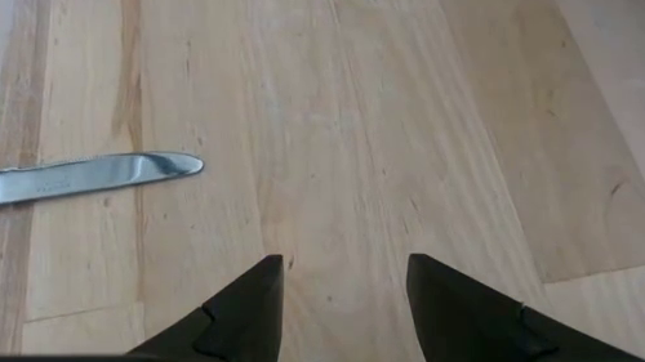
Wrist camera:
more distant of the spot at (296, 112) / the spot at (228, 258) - The spot at (296, 112).
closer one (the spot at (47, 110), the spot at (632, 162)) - The spot at (632, 162).
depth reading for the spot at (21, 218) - 0.165 meters.
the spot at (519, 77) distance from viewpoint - 0.175 meters.
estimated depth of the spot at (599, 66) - 0.175 meters.
